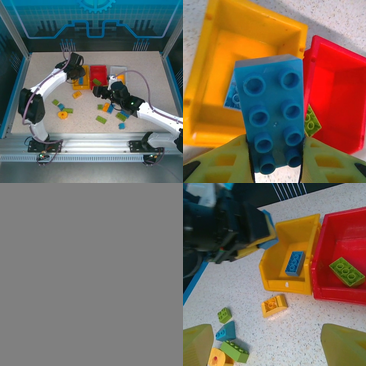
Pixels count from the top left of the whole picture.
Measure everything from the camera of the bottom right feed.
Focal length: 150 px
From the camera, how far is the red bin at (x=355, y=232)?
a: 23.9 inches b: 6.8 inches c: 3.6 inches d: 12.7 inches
d
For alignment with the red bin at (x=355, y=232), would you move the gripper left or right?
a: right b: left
a
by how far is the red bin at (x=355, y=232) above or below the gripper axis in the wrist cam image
0.6 inches up
